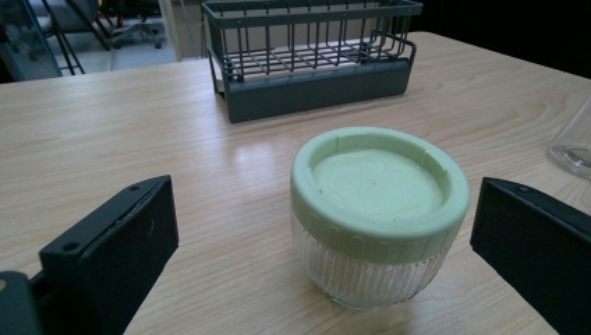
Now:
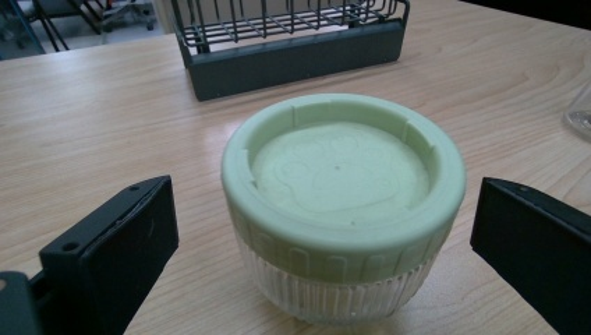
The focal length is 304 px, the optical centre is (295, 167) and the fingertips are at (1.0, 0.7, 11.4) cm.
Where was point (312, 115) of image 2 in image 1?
[351, 143]
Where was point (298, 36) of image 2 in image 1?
[320, 71]
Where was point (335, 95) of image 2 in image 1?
[368, 128]
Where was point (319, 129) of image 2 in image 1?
[356, 154]
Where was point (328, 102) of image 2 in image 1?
[364, 134]
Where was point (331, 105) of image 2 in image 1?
[366, 136]
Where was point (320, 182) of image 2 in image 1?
[363, 193]
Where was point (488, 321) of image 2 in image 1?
[486, 310]
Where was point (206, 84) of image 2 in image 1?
[240, 109]
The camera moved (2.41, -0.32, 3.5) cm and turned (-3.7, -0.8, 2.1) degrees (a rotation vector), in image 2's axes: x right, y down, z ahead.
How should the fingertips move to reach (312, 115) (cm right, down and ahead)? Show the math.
Same point in image 1: (351, 143)
Lens distortion: small
Corrected for the turn = (351, 143) rotated by (3.7, 0.8, -2.1) degrees = (355, 121)
Disparity in x = 355 - 312 = 43 px
Pixels from centre = 355 - 295 = 60 px
Depth = (focal length * move right - pixels from centre * move ahead) / disparity = (304 * 2.41 - 60 * 3.5) / 43 = (732.64 - 210) / 43 = 522.64 / 43 = 12.2 cm
Right of the camera = (x - centre x) * depth / focal length = (312 - 295) * 12.2 / 304 = 0.7 cm
Down from the camera = (y - centre y) * depth / focal length = (115 - 167) * 12.2 / 304 = -2.1 cm
Offset = (right, down, depth) - fingertips = (0.7, -2.1, 12.2) - (1.0, 0.7, 11.4) = (-0.3, -2.8, 0.8) cm
If I closed now, would that point be between the fingertips? no
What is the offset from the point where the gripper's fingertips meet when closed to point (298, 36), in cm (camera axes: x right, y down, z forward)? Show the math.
Same point in image 1: (320, 71)
Lens distortion: small
Corrected for the turn = (320, 71) rotated by (3.7, 0.8, -2.1) degrees = (321, 48)
Disparity in x = 321 - 298 = 23 px
Pixels from centre = 321 - 295 = 26 px
Depth = (focal length * move right - pixels from centre * move ahead) / disparity = (304 * 2.41 - 26 * 3.5) / 23 = (732.64 - 91) / 23 = 641.64 / 23 = 27.9 cm
Right of the camera = (x - centre x) * depth / focal length = (298 - 295) * 27.9 / 304 = 0.3 cm
Down from the camera = (y - centre y) * depth / focal length = (36 - 167) * 27.9 / 304 = -12.0 cm
Offset = (right, down, depth) - fingertips = (0.3, -12.0, 27.9) - (1.0, 0.7, 11.4) = (-0.7, -12.7, 16.5) cm
If I closed now, would that point be between the fingertips? no
